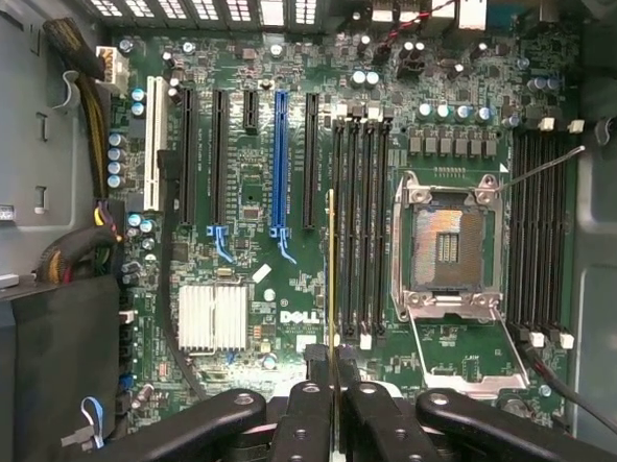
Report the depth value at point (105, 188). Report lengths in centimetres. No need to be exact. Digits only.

27

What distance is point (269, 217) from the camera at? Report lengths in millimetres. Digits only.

280

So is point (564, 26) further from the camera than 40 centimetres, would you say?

No.

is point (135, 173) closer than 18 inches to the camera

Yes.

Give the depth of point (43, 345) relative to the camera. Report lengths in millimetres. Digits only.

178

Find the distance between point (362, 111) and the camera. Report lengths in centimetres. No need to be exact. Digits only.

26

